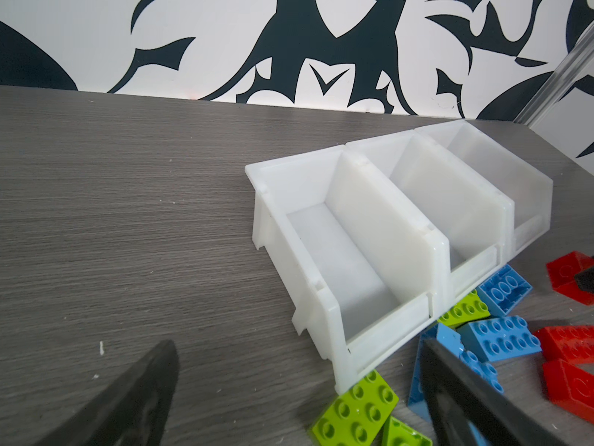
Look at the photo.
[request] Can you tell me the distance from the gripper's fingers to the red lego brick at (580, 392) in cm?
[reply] 29.0
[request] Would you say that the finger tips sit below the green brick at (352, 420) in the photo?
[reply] no
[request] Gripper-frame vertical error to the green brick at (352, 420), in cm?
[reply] 11.0 down
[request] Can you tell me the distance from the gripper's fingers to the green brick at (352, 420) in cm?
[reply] 12.2
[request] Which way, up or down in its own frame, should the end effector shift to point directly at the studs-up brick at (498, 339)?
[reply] down
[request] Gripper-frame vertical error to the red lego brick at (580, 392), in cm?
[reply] 13.9 down
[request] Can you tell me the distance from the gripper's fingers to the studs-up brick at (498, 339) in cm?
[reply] 25.0
